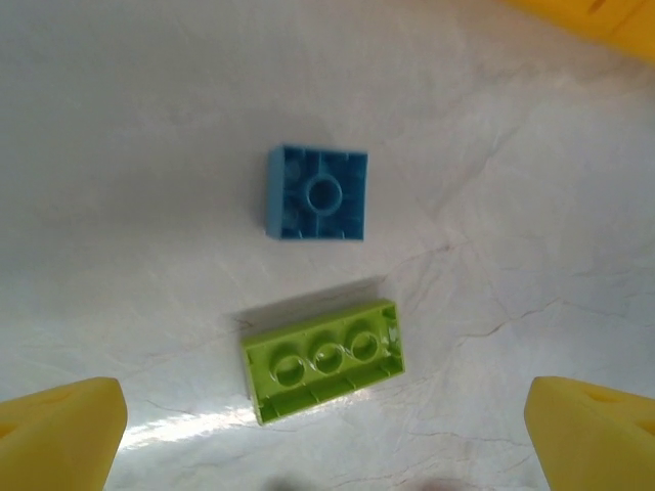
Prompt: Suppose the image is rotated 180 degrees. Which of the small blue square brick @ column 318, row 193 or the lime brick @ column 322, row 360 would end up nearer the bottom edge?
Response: the small blue square brick

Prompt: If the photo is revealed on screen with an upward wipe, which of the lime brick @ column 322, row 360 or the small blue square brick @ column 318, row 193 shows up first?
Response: the lime brick

